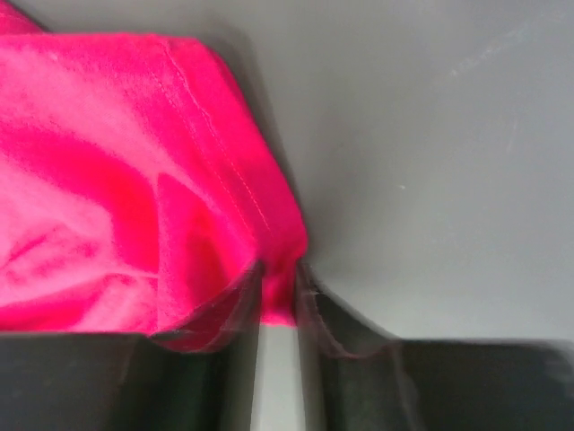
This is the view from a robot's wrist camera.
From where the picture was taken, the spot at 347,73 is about 118 mm away.
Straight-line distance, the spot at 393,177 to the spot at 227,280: 78 mm.
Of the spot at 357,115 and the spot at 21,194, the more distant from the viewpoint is the spot at 21,194.
